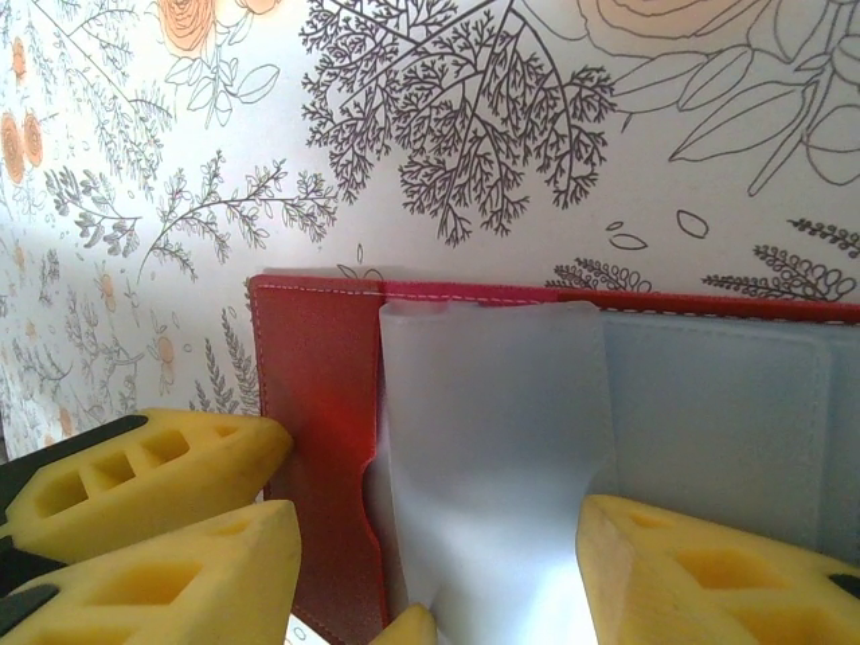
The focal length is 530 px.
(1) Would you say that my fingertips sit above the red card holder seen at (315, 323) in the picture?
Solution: No
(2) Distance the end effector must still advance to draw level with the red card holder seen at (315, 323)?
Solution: 5.7 centimeters
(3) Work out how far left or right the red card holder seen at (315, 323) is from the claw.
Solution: Left by 3.2 centimeters
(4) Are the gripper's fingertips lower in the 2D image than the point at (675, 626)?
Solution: No
